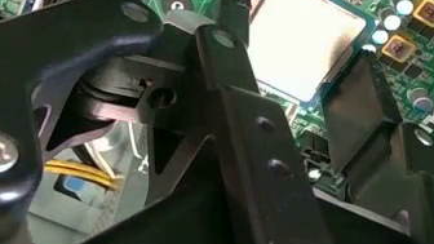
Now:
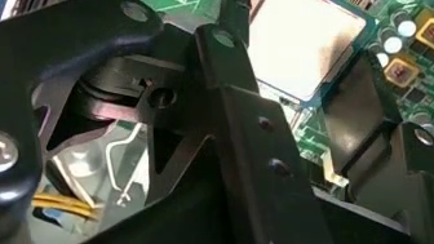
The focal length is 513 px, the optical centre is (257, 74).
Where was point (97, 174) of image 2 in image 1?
[116, 149]
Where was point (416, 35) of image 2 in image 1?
[413, 13]
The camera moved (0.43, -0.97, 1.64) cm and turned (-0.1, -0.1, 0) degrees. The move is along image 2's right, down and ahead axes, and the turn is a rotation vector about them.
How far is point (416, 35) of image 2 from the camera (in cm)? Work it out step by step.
In image 1: (413, 13)
Lens distortion: small
Corrected for the turn = (413, 13) rotated by (0.1, 0.1, 0) degrees = (414, 12)
Parallax in y = 12 − 35 = -23 px
Pixels from centre = 12 − 74 = -62 px
Depth = (focal length × move down − pixels from centre × move ahead) / parallax = (513 × (-0.97) − (-62) × 1.64) / (-23) = (-497.61 − (-101.68)) / (-23) = -395.93 / (-23) = 17.2 cm
